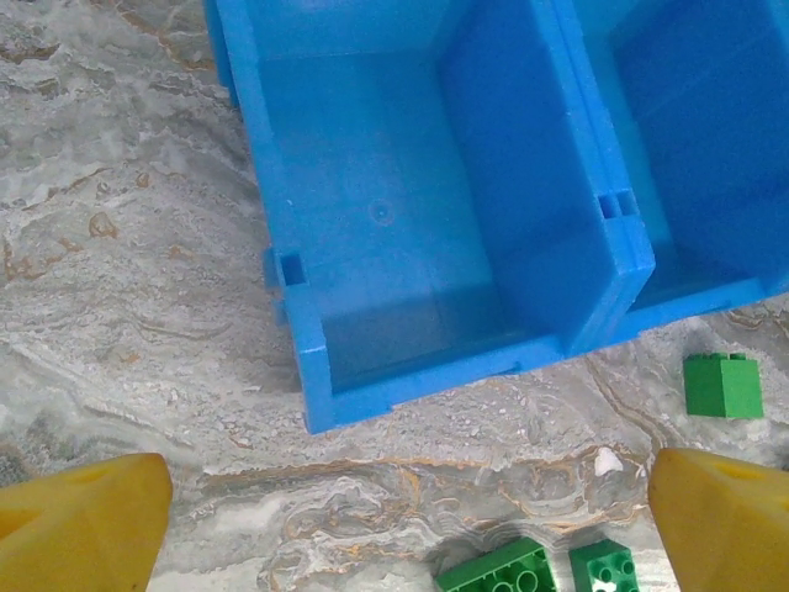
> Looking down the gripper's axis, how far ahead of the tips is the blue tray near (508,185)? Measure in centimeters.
21.4 cm along the approach axis.
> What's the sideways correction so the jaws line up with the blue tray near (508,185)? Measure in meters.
For the blue tray near (508,185): 0.059 m right.
